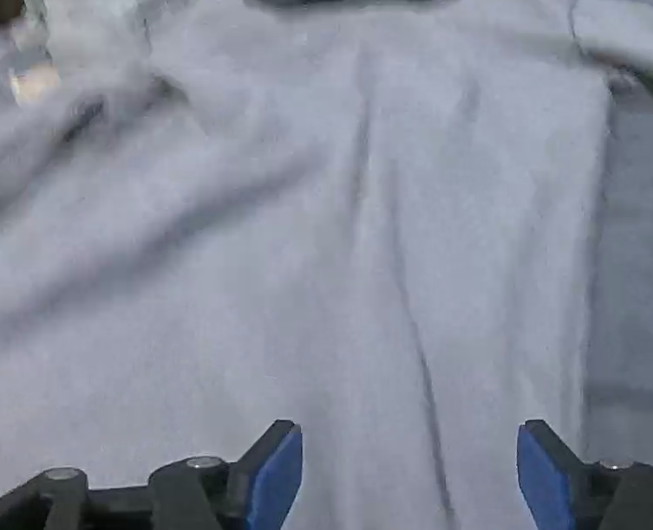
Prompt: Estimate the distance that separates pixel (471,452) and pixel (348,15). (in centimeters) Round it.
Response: I'd say 41 cm.

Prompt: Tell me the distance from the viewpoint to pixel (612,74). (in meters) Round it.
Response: The depth is 0.40 m.

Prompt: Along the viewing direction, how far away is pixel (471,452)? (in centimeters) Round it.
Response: The camera is 23 cm from pixel (471,452).

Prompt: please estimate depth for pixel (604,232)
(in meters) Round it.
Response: About 0.30 m from the camera.

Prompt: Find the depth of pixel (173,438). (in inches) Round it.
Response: Maybe 10 in.

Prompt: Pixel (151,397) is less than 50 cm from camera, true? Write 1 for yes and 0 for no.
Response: 1

